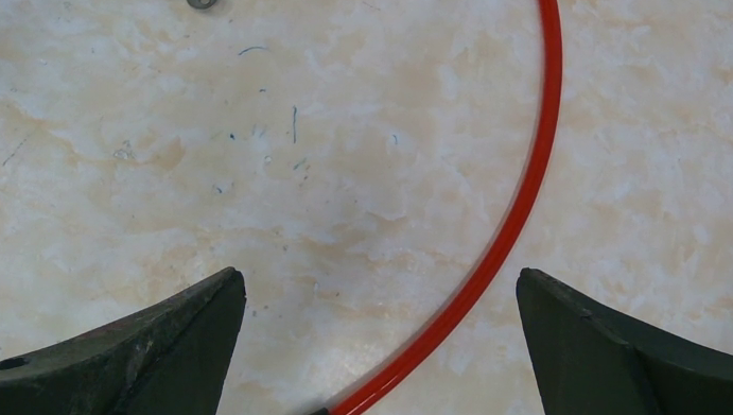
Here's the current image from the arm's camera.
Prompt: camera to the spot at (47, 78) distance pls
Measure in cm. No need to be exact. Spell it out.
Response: Twenty-eight centimetres.

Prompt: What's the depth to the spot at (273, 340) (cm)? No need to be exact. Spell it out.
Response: Twenty-eight centimetres.

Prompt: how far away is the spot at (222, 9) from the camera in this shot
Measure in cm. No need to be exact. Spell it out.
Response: Thirty centimetres.

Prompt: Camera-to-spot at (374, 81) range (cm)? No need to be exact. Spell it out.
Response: Thirty-one centimetres.

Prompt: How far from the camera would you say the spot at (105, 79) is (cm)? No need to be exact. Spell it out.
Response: Twenty-eight centimetres.

